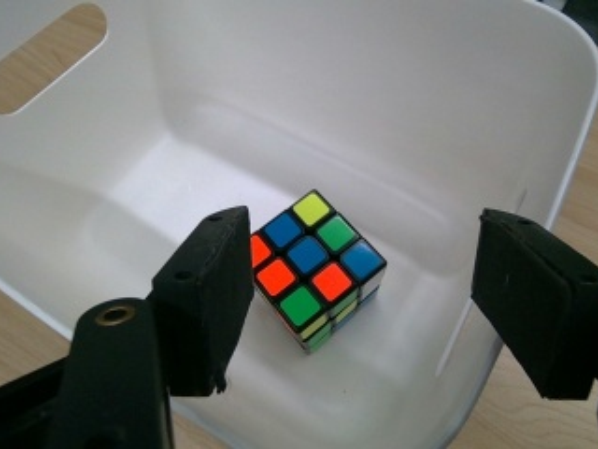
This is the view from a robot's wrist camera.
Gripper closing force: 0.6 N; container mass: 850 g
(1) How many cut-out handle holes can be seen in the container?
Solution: There is one handle hole in view.
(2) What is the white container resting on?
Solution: A wood-grain surface
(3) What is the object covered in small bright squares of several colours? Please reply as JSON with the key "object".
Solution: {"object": "puzzle cube"}
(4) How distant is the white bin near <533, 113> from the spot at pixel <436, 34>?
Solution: 5.9 centimeters or so.
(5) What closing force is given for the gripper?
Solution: 0.6 N
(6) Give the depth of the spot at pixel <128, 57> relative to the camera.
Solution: Close to 27.6 centimeters.
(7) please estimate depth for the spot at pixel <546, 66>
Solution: Close to 16.1 centimeters.
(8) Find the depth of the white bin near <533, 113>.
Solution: That's 17.9 centimeters.
